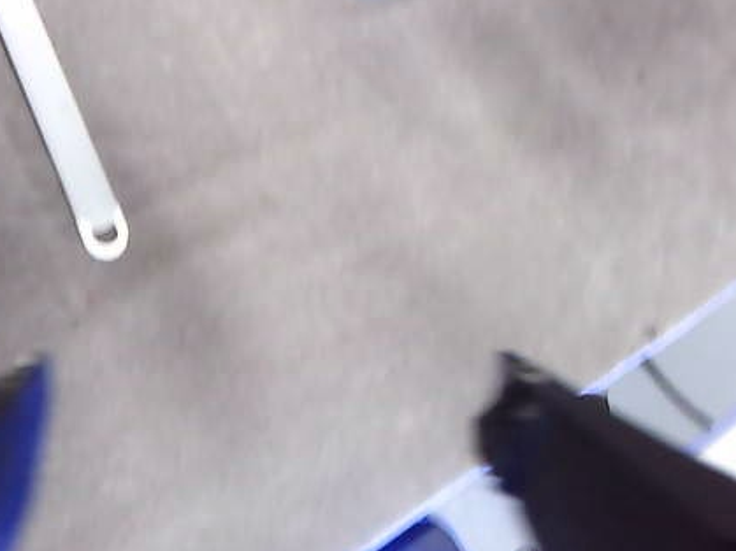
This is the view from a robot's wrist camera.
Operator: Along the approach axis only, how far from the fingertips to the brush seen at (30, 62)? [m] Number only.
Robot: 0.242
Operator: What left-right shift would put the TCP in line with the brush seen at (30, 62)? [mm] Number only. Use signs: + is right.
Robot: -107
